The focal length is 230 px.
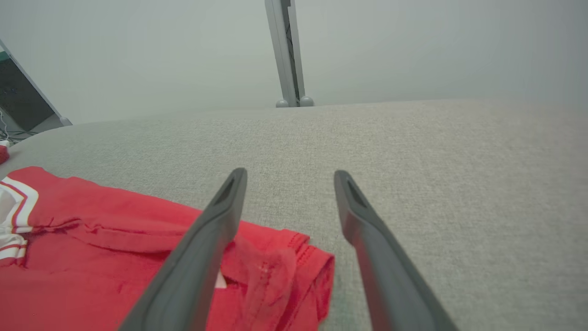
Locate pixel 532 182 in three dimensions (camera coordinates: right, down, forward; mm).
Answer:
(202, 17, 176)

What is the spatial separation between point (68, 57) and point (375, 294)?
1061 millimetres

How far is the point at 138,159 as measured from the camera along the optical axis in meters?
0.29

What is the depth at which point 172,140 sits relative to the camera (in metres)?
0.32

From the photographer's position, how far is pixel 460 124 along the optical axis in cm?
25.4

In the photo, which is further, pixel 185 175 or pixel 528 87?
pixel 528 87

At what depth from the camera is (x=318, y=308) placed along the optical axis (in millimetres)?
131

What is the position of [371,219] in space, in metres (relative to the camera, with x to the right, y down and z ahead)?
(0.028, 0.020, 0.077)

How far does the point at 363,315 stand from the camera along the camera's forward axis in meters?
0.13

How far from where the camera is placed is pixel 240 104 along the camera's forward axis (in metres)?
0.69

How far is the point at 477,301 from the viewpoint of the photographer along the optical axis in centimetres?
12.3

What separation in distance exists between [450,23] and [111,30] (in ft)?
2.86

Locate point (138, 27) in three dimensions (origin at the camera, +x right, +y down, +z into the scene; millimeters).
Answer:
(-417, -370, 592)

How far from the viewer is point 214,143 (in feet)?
0.96

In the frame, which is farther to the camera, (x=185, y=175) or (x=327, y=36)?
(x=327, y=36)

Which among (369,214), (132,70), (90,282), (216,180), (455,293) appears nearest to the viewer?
(369,214)

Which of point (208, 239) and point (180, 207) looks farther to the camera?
point (180, 207)

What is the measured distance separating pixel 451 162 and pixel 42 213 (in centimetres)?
40.3

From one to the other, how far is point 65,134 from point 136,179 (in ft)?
1.13

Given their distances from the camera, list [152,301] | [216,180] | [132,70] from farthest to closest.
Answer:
[132,70]
[216,180]
[152,301]

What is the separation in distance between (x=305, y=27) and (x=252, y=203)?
1.612 feet

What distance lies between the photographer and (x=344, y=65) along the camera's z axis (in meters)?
0.57

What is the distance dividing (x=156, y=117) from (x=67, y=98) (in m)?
0.73
